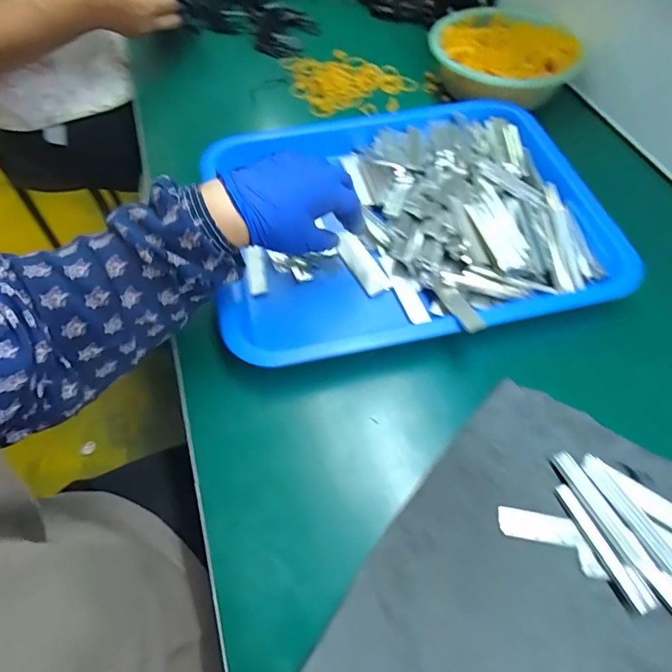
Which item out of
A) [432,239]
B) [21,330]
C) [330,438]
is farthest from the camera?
[432,239]

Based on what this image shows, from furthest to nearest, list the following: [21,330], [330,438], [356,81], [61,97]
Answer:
[61,97]
[356,81]
[330,438]
[21,330]

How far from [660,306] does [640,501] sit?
0.693 feet

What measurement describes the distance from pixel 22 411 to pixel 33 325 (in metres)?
0.057

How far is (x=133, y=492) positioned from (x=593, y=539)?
0.417 meters

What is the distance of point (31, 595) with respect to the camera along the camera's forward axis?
207 mm

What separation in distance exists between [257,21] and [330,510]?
75.5 centimetres

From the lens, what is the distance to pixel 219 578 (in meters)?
0.309

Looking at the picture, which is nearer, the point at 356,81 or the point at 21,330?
the point at 21,330

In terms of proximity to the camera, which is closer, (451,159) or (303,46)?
(451,159)

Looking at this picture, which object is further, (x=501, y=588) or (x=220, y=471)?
(x=220, y=471)

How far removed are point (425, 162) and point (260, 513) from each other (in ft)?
1.256

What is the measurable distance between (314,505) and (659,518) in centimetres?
25.0

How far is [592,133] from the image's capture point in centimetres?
53.8

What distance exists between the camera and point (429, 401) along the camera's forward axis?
0.361m

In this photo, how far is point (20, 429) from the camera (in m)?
0.306

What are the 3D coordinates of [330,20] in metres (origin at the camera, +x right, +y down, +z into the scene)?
(-0.010, -0.527, 0.741)

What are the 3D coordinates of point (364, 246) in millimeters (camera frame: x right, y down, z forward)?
(29, -91, 454)

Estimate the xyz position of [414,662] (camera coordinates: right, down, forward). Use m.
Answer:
(0.049, 0.204, 0.277)

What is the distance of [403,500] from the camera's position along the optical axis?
32.7cm

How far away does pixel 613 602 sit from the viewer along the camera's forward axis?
29.8 centimetres

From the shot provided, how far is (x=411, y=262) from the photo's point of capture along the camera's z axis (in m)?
0.420

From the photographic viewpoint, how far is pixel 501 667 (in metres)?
0.275
